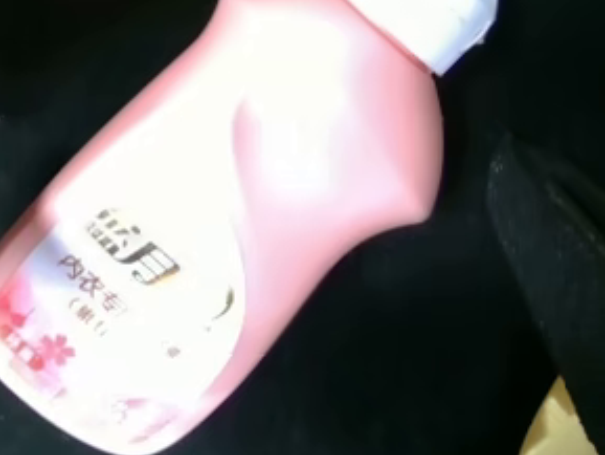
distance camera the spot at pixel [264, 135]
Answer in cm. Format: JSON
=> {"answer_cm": 10.8}
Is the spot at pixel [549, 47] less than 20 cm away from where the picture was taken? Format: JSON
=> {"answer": true}
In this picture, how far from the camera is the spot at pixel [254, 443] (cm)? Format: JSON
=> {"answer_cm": 16.3}
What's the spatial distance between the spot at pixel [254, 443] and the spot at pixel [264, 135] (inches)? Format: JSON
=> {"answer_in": 3.4}
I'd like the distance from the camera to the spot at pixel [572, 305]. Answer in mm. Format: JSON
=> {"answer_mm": 103}
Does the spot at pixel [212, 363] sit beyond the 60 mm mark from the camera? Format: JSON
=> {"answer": true}
